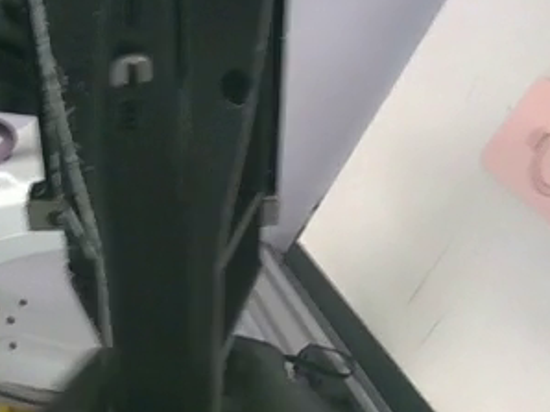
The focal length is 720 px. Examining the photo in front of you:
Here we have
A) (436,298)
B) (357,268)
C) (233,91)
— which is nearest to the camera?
(233,91)

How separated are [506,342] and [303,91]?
40.4 cm

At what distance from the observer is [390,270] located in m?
0.66

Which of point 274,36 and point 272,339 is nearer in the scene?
point 274,36

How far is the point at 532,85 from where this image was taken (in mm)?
604

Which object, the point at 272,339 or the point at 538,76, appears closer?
the point at 538,76

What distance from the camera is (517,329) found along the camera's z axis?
0.52 metres

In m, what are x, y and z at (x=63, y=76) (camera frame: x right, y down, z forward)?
(-0.051, -0.031, 0.172)

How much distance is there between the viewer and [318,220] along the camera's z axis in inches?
31.20

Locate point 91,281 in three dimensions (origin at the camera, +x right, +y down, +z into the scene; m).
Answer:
(-0.050, 0.021, 0.193)

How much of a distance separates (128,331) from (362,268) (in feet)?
1.94

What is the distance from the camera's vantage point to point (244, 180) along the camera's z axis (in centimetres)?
20.8

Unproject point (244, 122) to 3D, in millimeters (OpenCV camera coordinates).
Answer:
(-8, -20, 175)

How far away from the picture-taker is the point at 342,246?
2.415 ft

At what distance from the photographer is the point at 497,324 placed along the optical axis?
0.54 metres

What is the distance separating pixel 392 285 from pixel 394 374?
83 millimetres

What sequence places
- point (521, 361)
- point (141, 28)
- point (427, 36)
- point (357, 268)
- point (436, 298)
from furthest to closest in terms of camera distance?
point (427, 36) → point (357, 268) → point (436, 298) → point (521, 361) → point (141, 28)

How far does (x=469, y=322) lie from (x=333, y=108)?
364 mm

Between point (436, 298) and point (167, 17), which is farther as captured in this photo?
point (436, 298)

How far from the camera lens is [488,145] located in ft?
2.02

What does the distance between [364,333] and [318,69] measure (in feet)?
1.04

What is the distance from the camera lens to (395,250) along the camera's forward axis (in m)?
0.66

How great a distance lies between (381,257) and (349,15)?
0.939 ft
